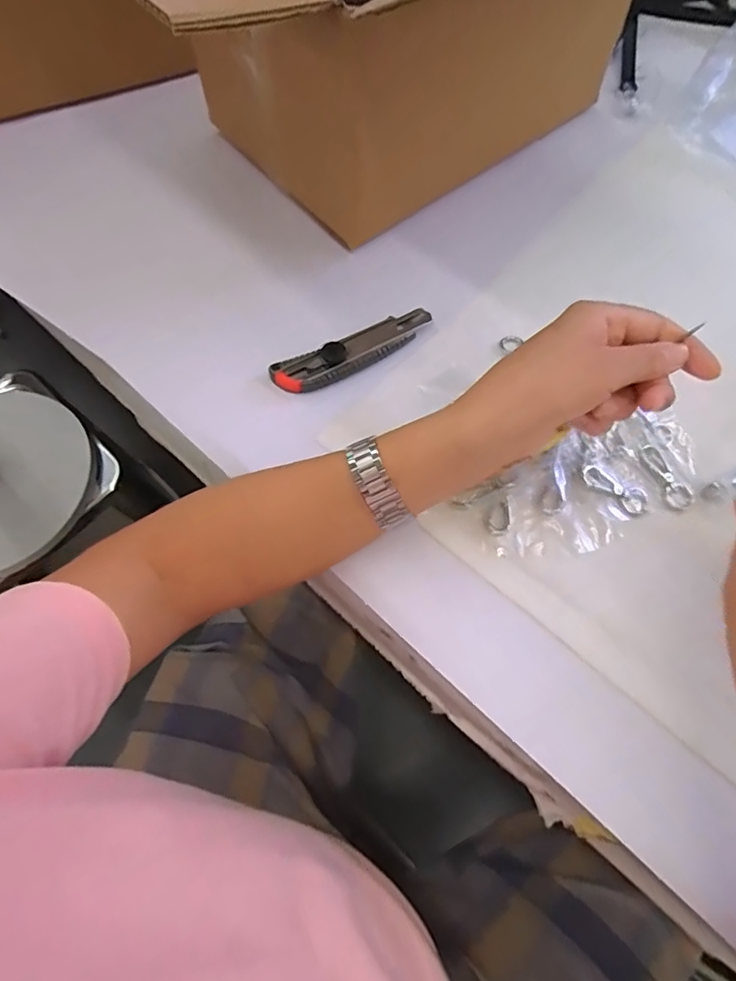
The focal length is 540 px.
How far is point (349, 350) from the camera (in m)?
0.470
